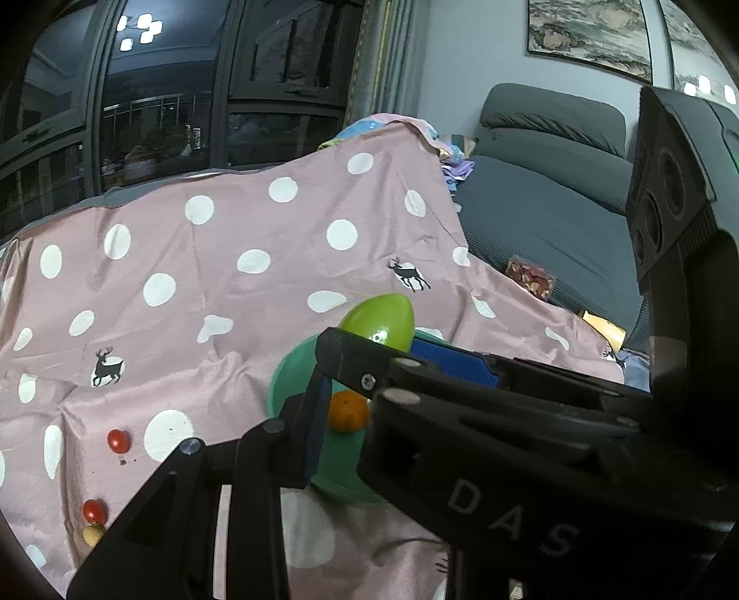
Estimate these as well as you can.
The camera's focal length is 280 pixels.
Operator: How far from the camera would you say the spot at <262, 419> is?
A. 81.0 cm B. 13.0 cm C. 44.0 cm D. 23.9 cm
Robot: D
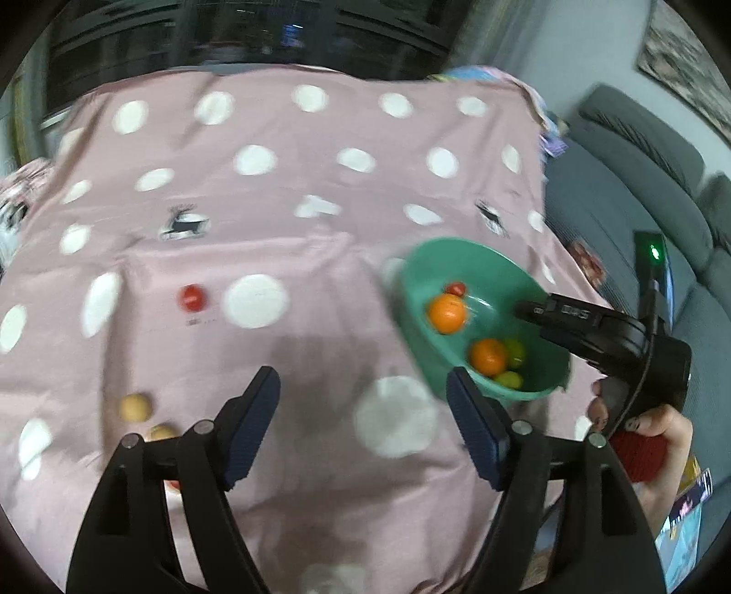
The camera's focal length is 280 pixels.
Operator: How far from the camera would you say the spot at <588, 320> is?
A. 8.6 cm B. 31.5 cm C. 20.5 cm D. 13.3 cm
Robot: D
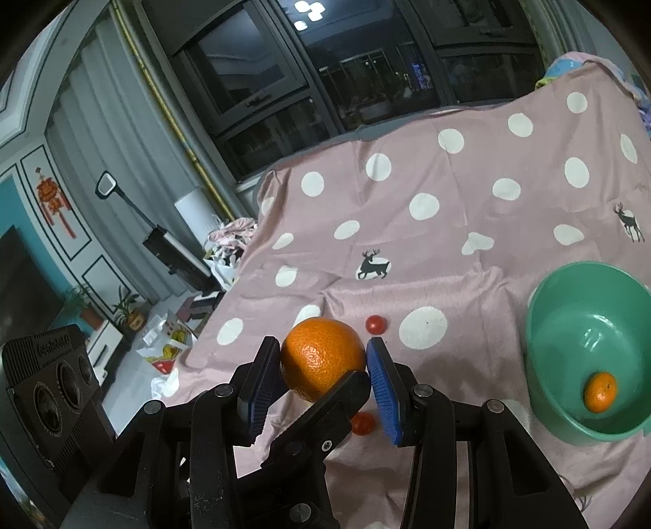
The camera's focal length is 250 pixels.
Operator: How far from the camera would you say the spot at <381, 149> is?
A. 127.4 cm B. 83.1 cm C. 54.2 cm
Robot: C
